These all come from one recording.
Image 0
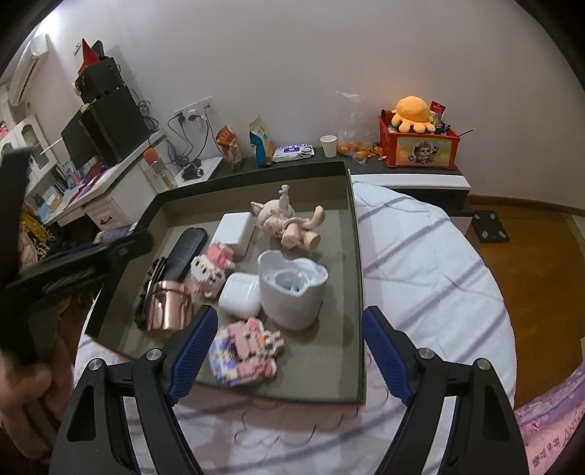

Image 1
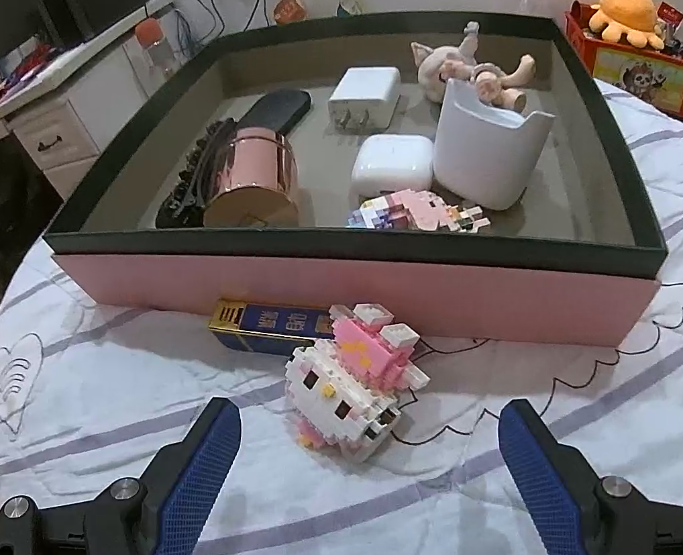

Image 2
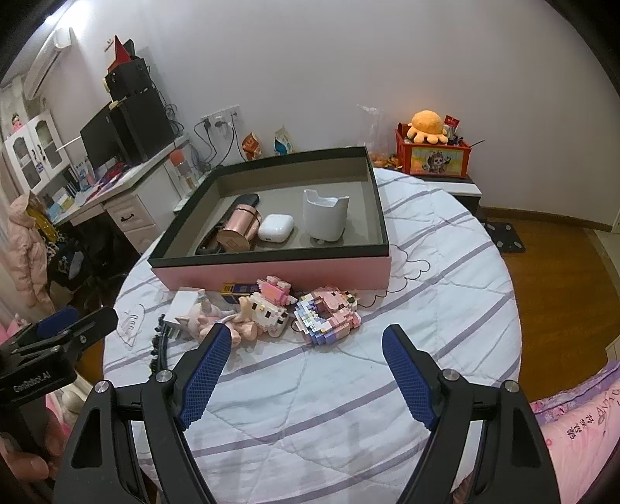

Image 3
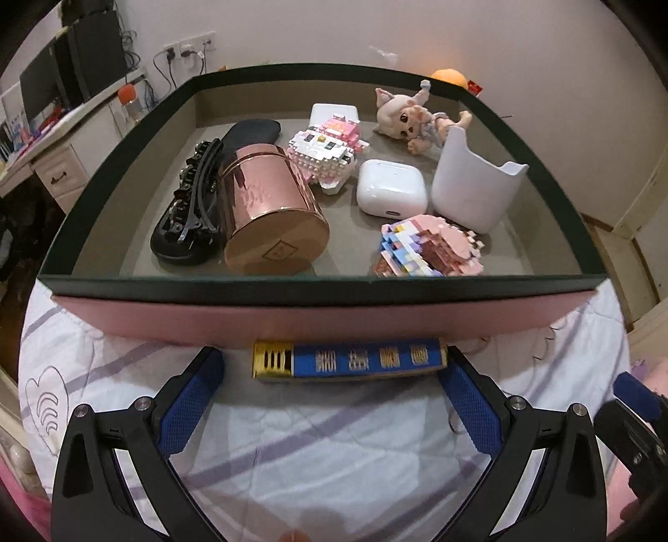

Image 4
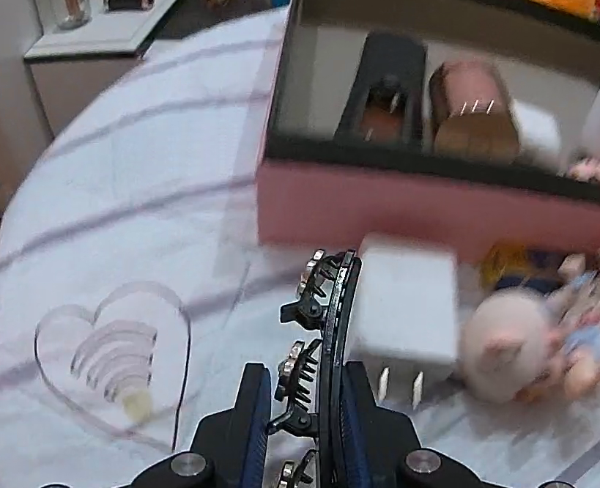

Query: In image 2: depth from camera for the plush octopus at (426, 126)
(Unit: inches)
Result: 31.1 in
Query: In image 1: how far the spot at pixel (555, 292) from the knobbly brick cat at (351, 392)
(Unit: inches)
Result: 3.1 in
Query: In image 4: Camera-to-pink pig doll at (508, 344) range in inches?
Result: 5.3 in
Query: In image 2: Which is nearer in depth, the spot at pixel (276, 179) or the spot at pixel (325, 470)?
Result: the spot at pixel (325, 470)
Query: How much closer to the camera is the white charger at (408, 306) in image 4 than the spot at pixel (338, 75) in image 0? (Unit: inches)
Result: 22.6 in
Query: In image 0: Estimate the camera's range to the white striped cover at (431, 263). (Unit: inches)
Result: 7.5 in
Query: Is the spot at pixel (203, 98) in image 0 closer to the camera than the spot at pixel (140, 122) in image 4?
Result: no
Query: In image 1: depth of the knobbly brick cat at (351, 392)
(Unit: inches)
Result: 5.3 in
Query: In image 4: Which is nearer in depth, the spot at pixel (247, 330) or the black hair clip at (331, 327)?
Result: the black hair clip at (331, 327)
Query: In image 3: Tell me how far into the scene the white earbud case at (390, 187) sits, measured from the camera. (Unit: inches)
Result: 5.4 in
